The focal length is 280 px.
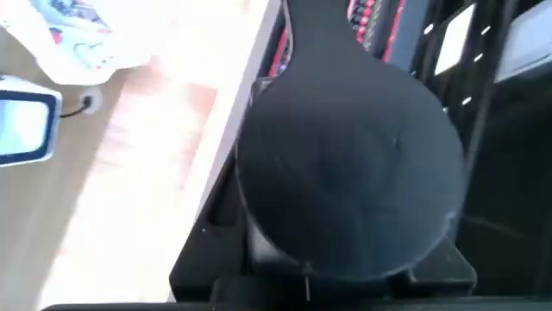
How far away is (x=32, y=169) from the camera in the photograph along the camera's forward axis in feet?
1.197

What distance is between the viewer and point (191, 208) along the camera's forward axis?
317 mm

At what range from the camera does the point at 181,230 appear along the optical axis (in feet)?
1.030
